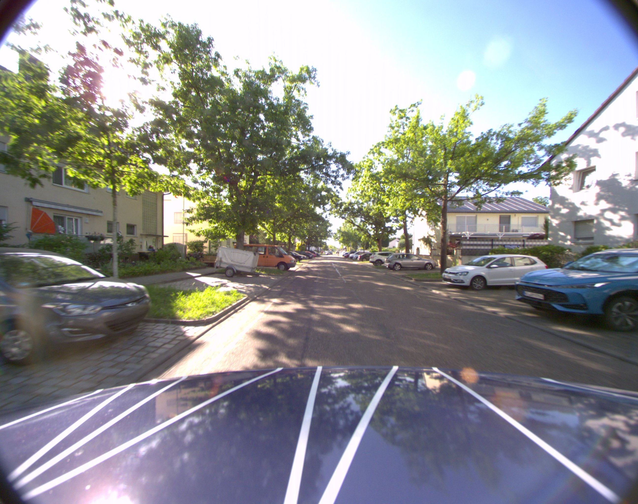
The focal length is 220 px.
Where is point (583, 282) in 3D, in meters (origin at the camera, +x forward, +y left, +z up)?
(4.96, -5.84, -0.62)

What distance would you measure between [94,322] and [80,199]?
14606 millimetres

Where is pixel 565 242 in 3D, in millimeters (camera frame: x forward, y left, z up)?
(12697, -13920, 672)

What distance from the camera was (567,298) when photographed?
15.4ft

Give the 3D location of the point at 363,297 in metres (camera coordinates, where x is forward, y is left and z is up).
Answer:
(8.28, -1.59, -1.58)

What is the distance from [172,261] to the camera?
52.7 feet

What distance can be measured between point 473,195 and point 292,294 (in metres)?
9.55

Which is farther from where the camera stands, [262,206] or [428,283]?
[262,206]

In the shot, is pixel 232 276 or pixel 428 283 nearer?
pixel 428 283

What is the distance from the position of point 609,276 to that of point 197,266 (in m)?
18.8

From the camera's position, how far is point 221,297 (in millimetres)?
7452

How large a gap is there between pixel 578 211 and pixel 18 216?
2770 cm

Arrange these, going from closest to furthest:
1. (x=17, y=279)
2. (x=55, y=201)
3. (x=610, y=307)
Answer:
(x=17, y=279) < (x=610, y=307) < (x=55, y=201)

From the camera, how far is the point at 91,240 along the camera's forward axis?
11.8m

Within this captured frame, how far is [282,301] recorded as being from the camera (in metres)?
7.73

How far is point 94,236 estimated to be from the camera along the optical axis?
1196 centimetres

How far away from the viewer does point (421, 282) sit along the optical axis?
12042 mm

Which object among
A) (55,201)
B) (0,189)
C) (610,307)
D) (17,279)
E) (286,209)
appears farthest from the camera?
(286,209)

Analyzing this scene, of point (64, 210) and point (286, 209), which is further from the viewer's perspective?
point (286, 209)

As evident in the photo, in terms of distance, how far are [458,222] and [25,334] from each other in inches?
1246

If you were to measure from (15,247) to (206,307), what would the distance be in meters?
11.5

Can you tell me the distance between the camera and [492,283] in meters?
9.02

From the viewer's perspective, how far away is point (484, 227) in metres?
26.5
